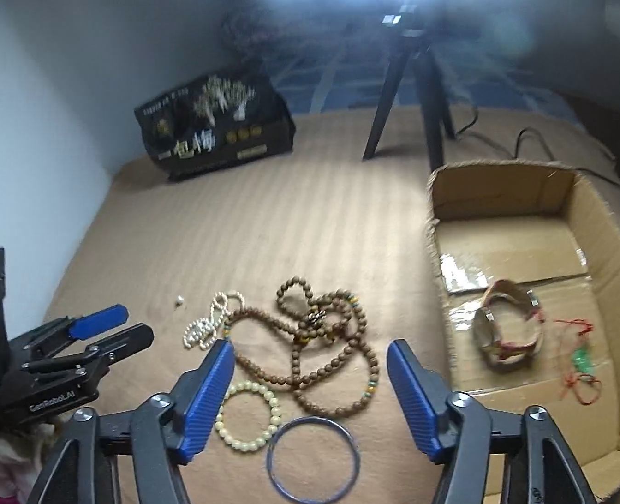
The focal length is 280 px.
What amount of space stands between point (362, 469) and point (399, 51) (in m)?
0.35

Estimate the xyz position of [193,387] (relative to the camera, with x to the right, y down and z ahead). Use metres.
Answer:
(-0.038, 0.043, 0.079)

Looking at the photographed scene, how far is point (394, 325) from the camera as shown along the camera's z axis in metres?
0.21

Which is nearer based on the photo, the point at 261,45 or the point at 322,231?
the point at 322,231

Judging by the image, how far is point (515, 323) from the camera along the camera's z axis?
0.17m

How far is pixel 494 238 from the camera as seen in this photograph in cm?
22.0

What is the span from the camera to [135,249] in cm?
37.4

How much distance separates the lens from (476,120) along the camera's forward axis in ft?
1.11

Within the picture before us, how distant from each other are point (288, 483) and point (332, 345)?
0.12 metres

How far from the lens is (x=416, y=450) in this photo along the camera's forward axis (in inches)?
5.86

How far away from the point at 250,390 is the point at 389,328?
124mm

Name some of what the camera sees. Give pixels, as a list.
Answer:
- cardboard box (593, 222)
- brown bead necklace (330, 360)
- blue bangle (313, 459)
- cream bead bracelet (250, 418)
- brown strap bracelet (508, 330)
- green charm (582, 363)

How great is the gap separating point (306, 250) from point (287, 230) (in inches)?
1.48

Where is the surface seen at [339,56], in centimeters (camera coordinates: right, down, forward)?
(8.7, -58.8, 70.0)

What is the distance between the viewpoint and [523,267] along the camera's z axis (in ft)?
0.64

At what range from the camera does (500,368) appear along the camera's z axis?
0.16m

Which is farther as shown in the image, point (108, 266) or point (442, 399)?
point (108, 266)

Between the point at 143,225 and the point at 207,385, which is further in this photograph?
the point at 143,225
